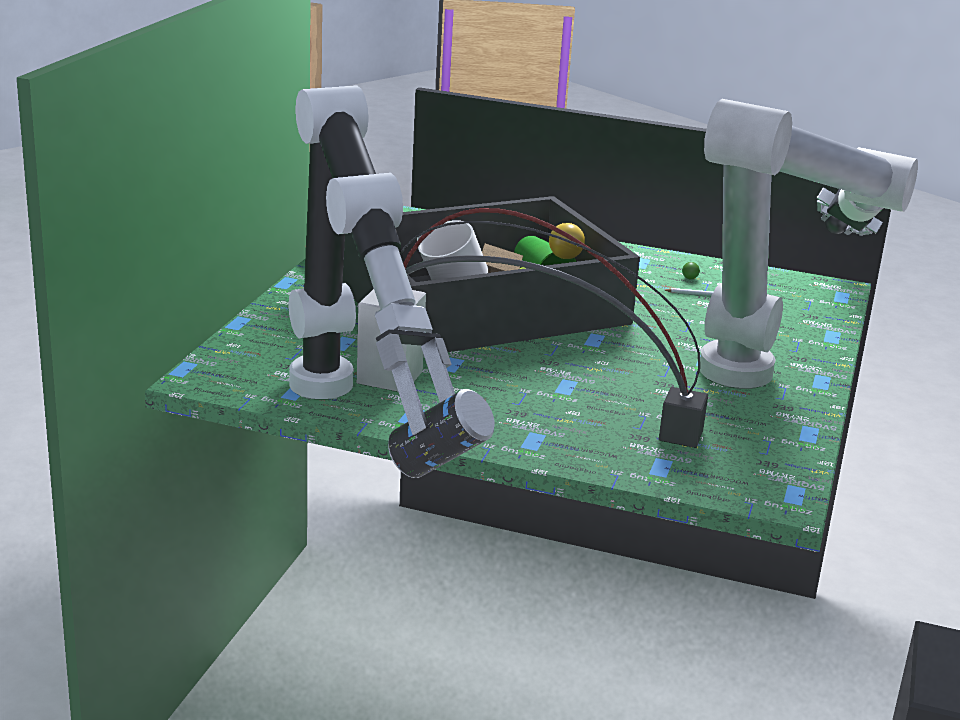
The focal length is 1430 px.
farther target (the can at pixel (442, 434), the ball at pixel (690, 270)): the ball
camera depth of the spot at (186, 436): 2.54 m
farther from viewpoint the spot at (305, 385) vs the spot at (376, 144): the spot at (376, 144)
lens-to-spot at (731, 265) distance: 2.07 m
more distant: the spot at (226, 379) or the spot at (696, 275): the spot at (696, 275)
measured depth of the spot at (480, 271): 2.25 m
3D distance between the can at pixel (442, 434) and the ball at pixel (690, 270): 0.99 m
Euclidean distance the spot at (305, 385) to the spot at (186, 436): 0.57 m
